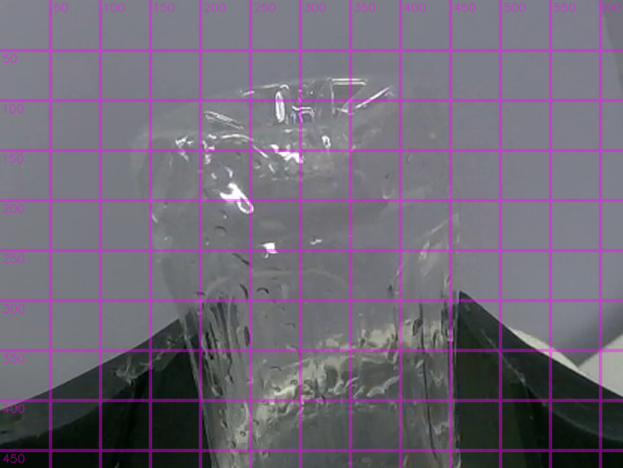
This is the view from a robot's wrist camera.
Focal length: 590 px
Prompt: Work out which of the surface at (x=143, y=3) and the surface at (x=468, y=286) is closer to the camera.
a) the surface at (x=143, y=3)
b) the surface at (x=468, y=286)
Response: a)

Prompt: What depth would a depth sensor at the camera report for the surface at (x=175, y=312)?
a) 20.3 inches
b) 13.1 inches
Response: a)

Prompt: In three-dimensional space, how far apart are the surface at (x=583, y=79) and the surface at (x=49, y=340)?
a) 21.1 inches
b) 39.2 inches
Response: a)

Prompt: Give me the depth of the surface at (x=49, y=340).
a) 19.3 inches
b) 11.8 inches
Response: a)

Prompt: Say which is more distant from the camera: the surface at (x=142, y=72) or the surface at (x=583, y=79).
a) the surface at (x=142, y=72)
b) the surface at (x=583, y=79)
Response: b)

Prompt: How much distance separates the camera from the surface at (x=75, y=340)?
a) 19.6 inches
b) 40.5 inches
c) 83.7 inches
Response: a)

